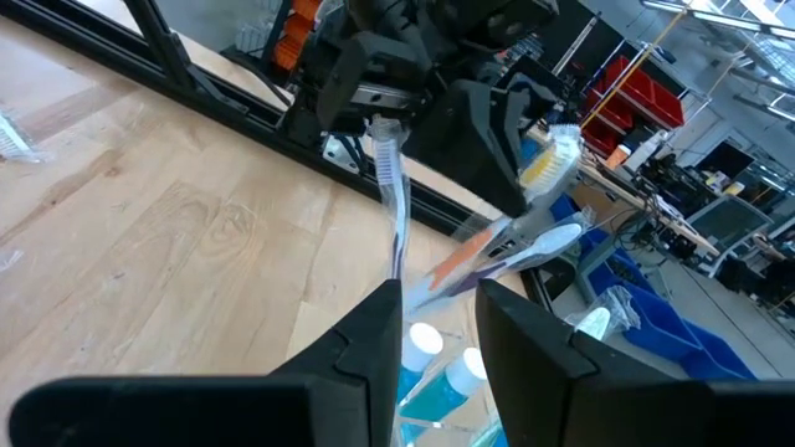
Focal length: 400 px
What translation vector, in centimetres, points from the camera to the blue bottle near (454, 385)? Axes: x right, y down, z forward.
3.4, 9.9, 24.8
